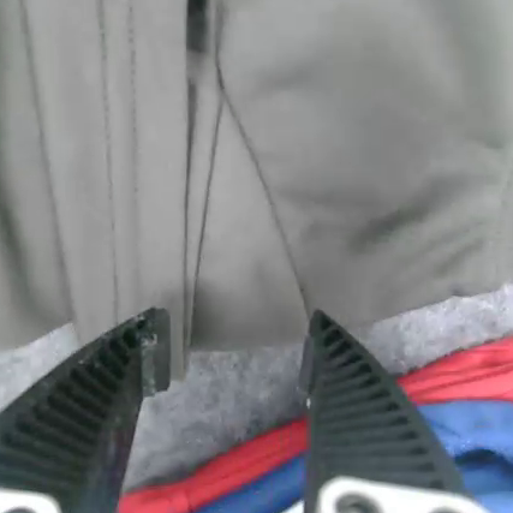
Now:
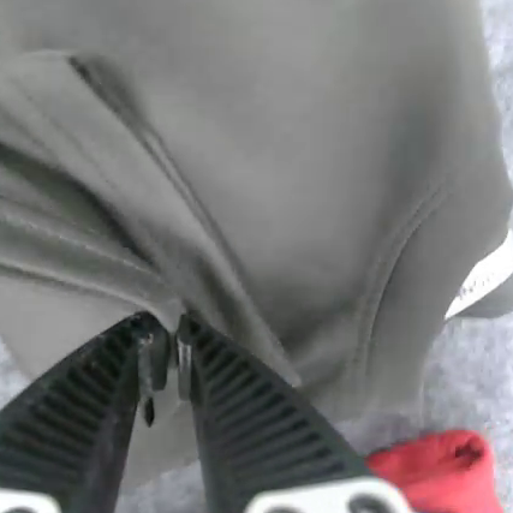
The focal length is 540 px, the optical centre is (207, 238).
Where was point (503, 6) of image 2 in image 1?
out of view
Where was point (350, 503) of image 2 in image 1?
on the gripper
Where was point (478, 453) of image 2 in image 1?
out of view
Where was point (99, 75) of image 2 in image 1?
out of view
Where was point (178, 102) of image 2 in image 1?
out of view
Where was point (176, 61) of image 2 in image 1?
out of view
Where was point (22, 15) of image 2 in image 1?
out of view
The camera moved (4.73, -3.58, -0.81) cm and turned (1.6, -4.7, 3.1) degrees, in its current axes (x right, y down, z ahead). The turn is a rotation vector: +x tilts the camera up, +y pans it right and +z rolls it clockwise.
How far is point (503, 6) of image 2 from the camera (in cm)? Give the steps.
In image 1: out of view, so can't triangulate
Estimated depth ≈ 15.1 cm
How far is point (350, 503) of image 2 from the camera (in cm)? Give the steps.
In image 1: it moves with the camera, so can't triangulate
Estimated depth ≈ 7.4 cm
